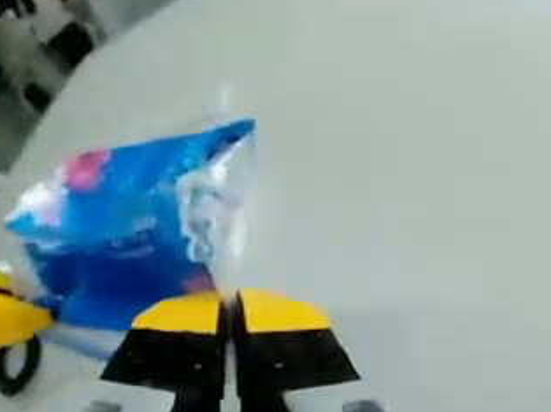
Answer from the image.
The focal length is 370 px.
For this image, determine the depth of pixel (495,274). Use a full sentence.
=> In camera coordinates, pixel (495,274) has a depth of 8.1 in.
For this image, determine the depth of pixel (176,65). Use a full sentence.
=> In camera coordinates, pixel (176,65) has a depth of 24.2 in.
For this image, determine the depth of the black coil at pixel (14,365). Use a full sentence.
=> In camera coordinates, the black coil at pixel (14,365) has a depth of 14.4 in.
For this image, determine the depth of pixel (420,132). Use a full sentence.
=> In camera coordinates, pixel (420,132) has a depth of 11.5 in.
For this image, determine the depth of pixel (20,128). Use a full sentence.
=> In camera coordinates, pixel (20,128) has a depth of 151.2 in.
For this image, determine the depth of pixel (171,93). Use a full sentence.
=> In camera coordinates, pixel (171,93) has a depth of 22.0 in.
